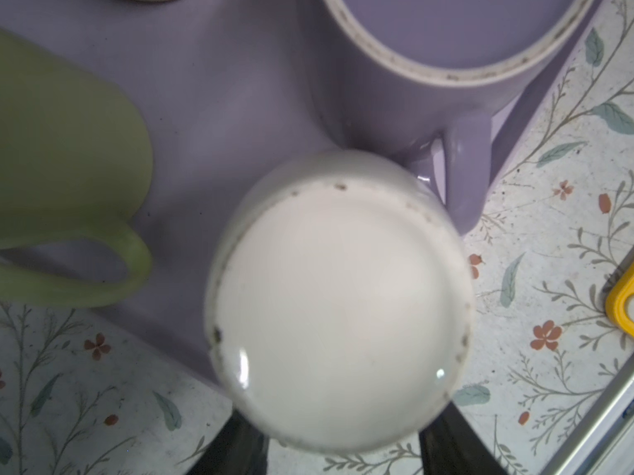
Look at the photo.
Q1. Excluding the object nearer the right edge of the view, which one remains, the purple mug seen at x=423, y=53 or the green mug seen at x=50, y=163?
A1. the green mug

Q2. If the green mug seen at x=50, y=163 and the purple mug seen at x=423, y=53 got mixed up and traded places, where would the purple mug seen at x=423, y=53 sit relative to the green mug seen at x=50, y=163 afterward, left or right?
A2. left

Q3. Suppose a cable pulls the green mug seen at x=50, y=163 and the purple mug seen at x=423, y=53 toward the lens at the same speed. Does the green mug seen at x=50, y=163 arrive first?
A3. no

